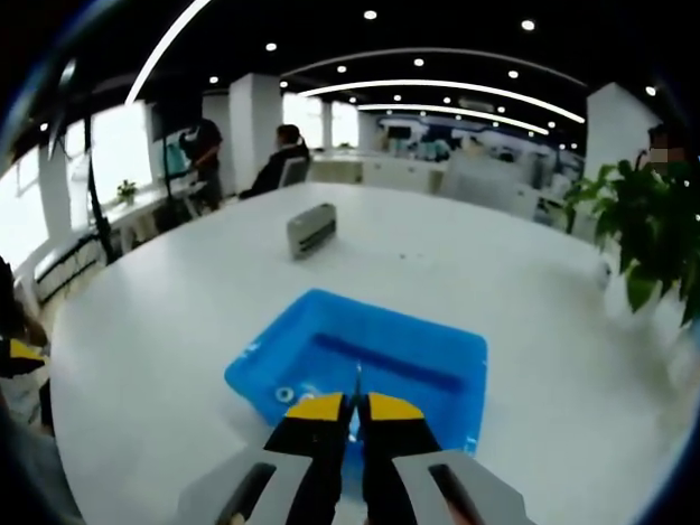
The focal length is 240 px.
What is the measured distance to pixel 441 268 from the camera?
0.370 metres

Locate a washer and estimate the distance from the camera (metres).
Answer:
(285,393), 0.178 metres

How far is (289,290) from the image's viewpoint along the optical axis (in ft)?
1.038

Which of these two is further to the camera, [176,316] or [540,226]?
[540,226]

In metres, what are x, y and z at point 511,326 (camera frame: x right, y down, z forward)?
(0.206, 0.078, 0.243)

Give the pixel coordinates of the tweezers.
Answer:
(357, 384)

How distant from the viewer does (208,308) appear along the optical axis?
0.278 meters

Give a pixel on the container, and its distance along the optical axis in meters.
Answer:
[383, 355], 0.210 meters

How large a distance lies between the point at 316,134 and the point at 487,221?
5240 mm

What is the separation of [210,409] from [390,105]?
19.612 ft

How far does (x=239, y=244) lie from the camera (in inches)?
18.05

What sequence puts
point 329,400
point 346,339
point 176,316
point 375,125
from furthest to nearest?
point 375,125
point 176,316
point 346,339
point 329,400

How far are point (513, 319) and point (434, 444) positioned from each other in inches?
10.87

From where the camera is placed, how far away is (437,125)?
14.229 ft

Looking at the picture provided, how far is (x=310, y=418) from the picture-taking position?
72mm

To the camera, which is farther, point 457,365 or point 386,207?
point 386,207

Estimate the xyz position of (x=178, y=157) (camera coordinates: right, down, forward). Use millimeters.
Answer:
(-1204, -766, 1228)

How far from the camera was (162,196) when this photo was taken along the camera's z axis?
4.821ft

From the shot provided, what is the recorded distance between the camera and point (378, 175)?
98.49 inches

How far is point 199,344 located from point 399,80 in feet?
15.988
